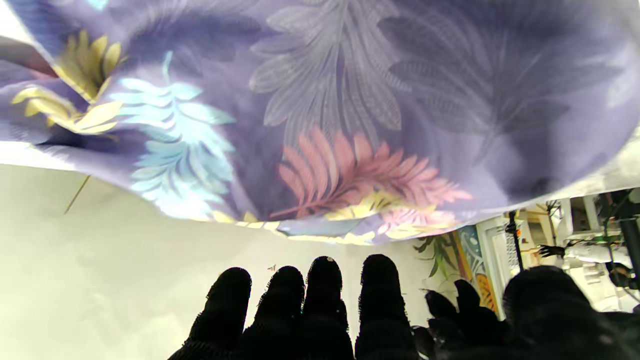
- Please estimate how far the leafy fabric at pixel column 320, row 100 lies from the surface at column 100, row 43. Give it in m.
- 0.112 m.
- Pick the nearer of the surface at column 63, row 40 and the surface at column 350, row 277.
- The surface at column 63, row 40.
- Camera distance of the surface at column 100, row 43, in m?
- 0.132 m.
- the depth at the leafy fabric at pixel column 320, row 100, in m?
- 0.119 m.
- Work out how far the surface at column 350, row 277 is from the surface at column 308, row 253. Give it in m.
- 0.135 m.
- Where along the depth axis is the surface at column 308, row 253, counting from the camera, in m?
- 0.629 m.
